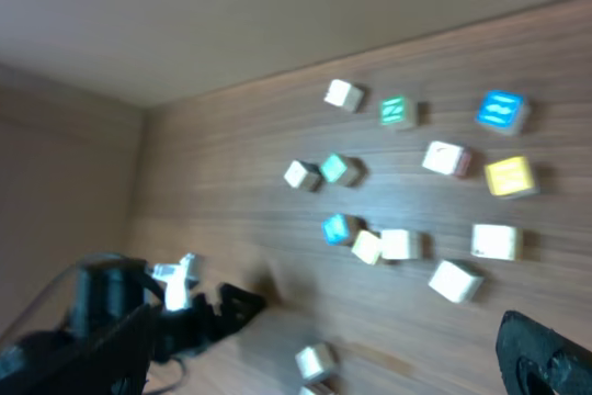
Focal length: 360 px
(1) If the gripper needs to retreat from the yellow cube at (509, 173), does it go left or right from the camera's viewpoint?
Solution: left
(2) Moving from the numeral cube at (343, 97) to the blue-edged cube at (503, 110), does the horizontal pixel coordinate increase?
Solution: yes
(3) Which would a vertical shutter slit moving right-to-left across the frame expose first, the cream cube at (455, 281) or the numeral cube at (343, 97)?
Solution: the cream cube
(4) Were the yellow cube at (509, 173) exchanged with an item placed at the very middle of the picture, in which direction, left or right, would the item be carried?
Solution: right
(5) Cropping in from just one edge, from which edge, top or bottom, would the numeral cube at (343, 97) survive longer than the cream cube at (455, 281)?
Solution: bottom
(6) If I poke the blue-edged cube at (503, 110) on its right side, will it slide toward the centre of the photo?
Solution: yes
